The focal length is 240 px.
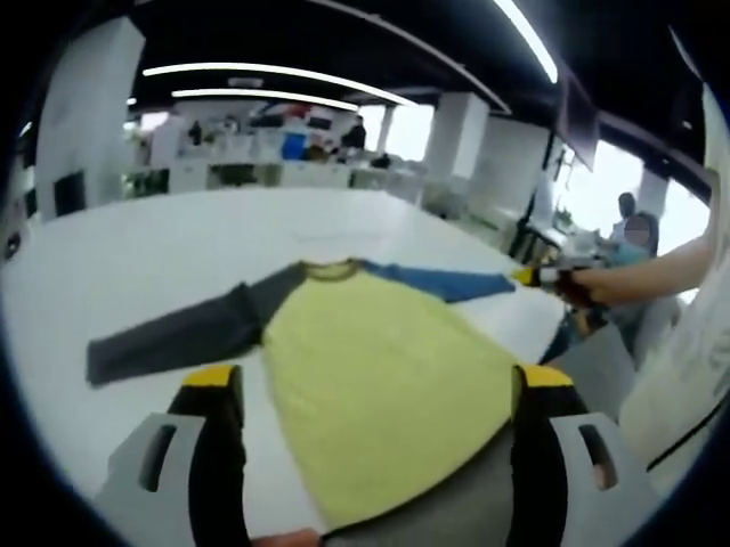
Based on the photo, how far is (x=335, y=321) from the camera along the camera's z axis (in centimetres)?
36.4

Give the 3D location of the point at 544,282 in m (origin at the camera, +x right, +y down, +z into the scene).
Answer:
(0.334, 0.031, 0.393)

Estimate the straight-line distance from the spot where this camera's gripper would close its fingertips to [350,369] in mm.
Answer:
187

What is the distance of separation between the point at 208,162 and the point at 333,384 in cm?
233.8

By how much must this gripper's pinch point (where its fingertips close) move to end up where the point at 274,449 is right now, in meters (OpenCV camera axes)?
(-0.097, 0.131, 0.049)

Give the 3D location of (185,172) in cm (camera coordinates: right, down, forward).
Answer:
(-172.1, -84.8, 157.2)

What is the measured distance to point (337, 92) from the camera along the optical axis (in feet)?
18.593

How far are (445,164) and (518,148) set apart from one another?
1718mm

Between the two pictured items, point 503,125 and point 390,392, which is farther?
point 503,125

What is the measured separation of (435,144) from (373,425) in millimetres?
4874

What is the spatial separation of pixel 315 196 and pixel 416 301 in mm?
758

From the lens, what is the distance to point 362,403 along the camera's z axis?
24.8 cm

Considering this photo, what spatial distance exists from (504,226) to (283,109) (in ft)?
21.663

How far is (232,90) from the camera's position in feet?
13.933

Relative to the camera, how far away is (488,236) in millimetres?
3983

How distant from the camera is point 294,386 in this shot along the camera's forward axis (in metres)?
0.246

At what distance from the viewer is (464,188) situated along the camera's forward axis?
373.4 cm

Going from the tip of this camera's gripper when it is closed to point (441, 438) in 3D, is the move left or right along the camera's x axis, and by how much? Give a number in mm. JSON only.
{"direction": "right", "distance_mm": 79}

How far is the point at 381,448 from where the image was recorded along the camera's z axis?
20.0cm

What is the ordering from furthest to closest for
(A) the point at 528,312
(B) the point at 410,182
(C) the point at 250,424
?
1. (B) the point at 410,182
2. (A) the point at 528,312
3. (C) the point at 250,424

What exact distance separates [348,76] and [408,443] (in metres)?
6.203

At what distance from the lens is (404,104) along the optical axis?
5.574m

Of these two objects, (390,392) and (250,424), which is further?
(390,392)

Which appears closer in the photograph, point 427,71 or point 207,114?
point 427,71

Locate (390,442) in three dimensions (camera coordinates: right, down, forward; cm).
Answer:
(1.6, 18.8, 20.8)

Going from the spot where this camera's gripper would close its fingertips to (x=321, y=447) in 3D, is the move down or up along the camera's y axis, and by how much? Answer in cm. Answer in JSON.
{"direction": "down", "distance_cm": 13.0}

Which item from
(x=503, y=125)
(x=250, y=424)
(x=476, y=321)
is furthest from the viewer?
(x=503, y=125)
